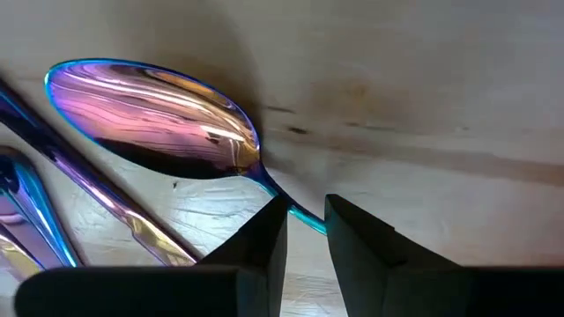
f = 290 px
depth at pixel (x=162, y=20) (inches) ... 3.1
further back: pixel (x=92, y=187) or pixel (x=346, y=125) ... pixel (x=92, y=187)
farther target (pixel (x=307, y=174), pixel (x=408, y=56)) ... pixel (x=307, y=174)
